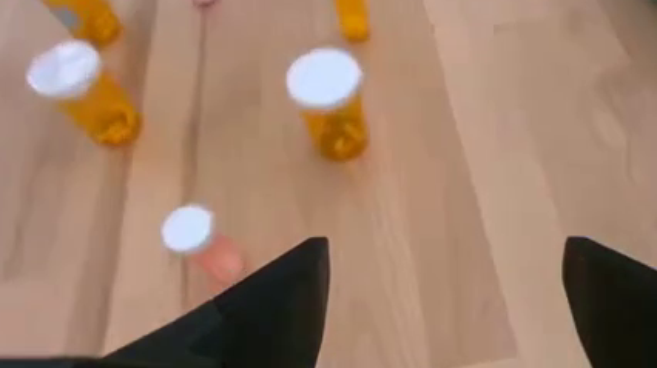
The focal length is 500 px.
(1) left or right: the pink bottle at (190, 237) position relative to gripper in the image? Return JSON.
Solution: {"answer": "left"}
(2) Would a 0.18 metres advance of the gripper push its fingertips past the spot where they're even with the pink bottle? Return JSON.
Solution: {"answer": true}
